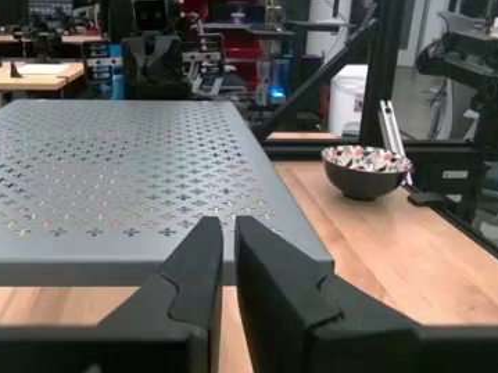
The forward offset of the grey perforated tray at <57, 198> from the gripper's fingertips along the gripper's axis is 4 in.
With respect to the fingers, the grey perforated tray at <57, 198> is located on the left.
